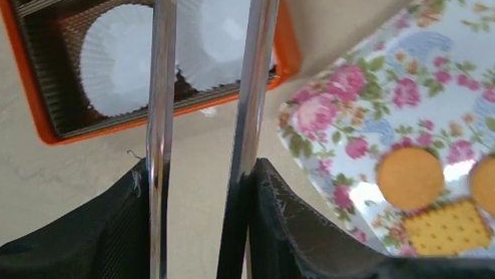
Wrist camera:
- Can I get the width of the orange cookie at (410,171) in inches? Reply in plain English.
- Maybe 1.6in.
